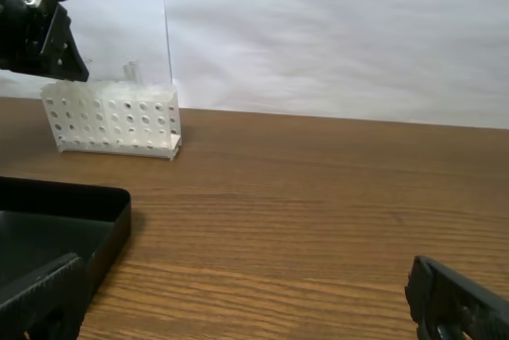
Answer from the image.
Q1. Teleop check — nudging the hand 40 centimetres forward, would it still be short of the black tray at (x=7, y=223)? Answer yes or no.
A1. No

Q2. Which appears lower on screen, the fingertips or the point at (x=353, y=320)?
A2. The point at (x=353, y=320)

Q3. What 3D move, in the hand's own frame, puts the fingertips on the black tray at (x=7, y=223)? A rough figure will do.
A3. 26 centimetres to the left; 14 centimetres down; 21 centimetres forward

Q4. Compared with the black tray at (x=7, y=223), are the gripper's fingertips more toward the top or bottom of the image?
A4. Bottom

